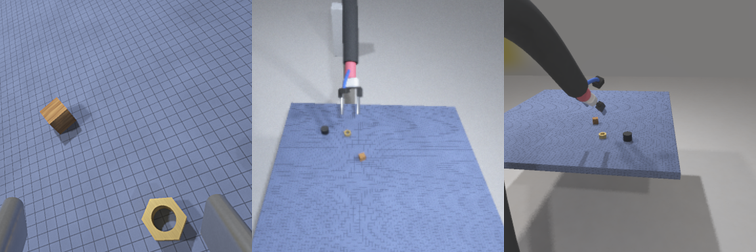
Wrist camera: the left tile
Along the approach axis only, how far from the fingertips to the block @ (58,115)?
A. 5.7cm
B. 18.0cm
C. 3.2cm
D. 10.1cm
B
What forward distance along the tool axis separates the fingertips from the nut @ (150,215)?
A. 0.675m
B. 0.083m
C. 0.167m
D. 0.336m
B
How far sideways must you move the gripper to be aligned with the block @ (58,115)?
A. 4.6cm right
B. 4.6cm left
B
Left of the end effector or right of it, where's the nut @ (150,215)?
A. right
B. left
A
